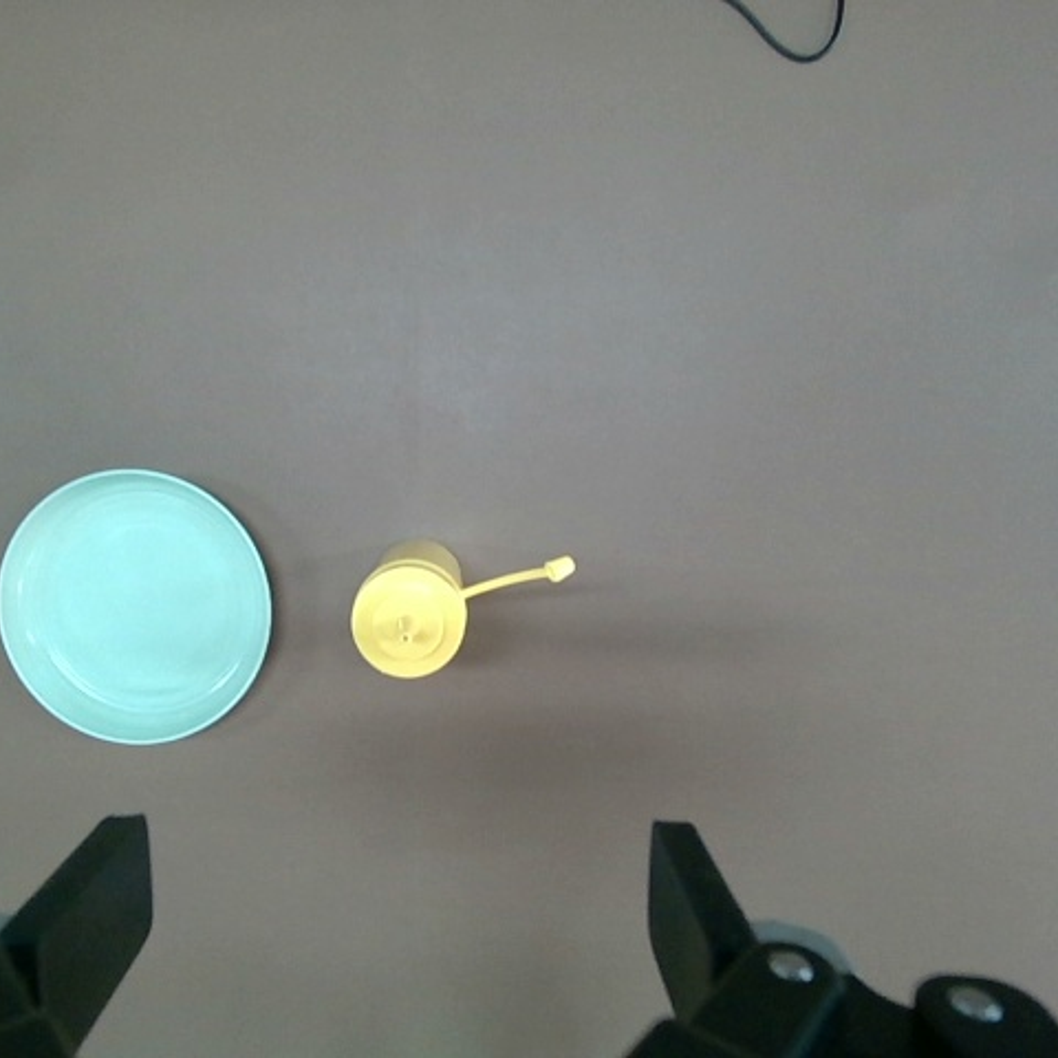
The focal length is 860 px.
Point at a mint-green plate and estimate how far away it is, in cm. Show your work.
Location: (133, 583)
Edges: (134, 470), (134, 743)
Apparent span = 743 - 470 = 273 px
True span ≈ 19.8 cm
Distance from the camera = focal length × true span / apparent span = 860 × 19.8 / 273 = 62.4 cm
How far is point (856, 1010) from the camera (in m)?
0.101
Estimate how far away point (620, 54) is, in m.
0.591
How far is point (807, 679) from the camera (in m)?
0.625
